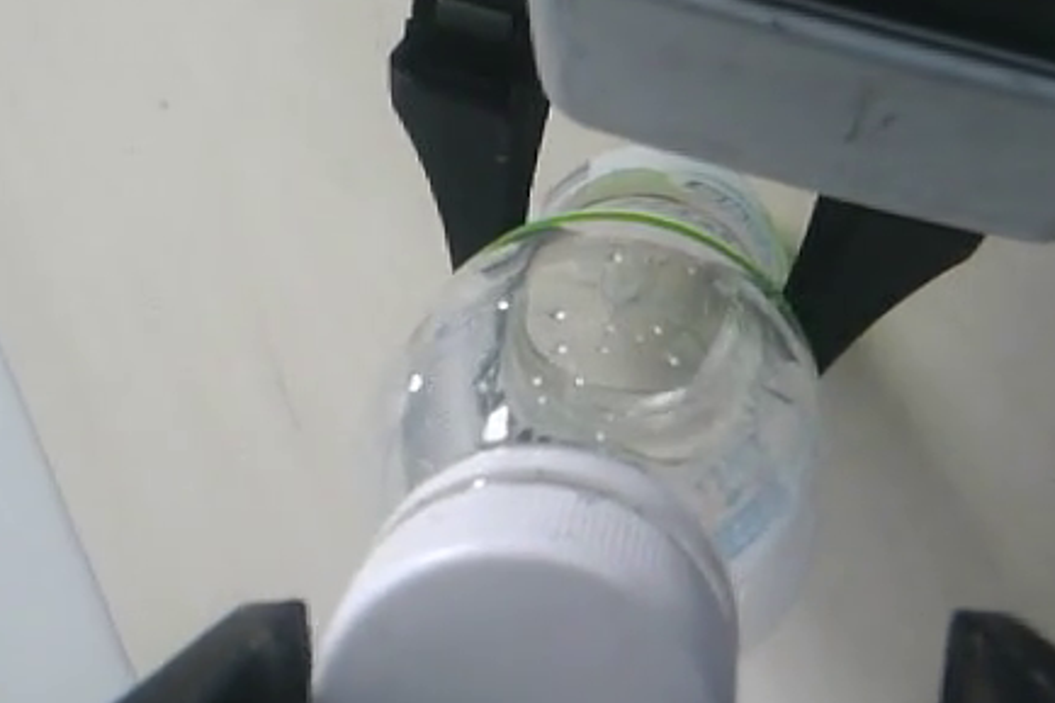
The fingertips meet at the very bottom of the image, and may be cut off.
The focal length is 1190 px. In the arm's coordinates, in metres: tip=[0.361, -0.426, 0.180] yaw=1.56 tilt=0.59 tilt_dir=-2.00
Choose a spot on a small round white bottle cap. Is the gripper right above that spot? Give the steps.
Small round white bottle cap: pixel (528, 660)
Going straight down, the gripper lands at: (641, 695)
Offset right in the picture ≈ 0.000 m
Offset up in the picture ≈ 0.010 m
Picture right, in the arm's axes = (cos(yaw), sin(yaw)) = (cos(1.56), sin(1.56)) = (0.011, 1.000)
Picture up, in the arm's axes = (-sin(yaw), cos(yaw)) = (-1.000, 0.011)
Move = offset right × picture right + offset up × picture up = 0.000 × (0.011, 1.000) + 0.010 × (-1.000, 0.011) = (-0.010, 0.000) m
New position = tip + move = (0.361, -0.426) + (-0.010, 0.000) = (0.351, -0.426) m
Distance to move = √((-0.010)² + 0.000²) = 0.010 m
Lined up (within 0.02 m)? 0.010 < 0.02, so yes
